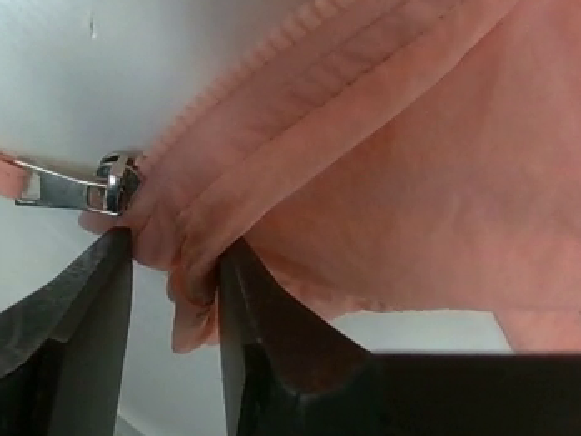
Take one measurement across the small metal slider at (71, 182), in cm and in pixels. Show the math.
Real size ≈ 2.5 cm
Edges: (28, 181), (139, 185)
Size in the image = √((139 - 28)² + (185 - 181)²) = 111 px
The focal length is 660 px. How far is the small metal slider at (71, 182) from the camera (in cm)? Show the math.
Distance = focal length × real size / size in the image = 660 × 2.5 / 111 = 14.9 cm
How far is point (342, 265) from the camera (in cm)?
14.6
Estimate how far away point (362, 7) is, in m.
0.11
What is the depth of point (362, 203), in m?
0.14
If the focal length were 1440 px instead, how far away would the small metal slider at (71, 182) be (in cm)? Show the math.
Distance = focal length × real size / size in the image = 1440 × 2.5 / 111 = 32.4 cm
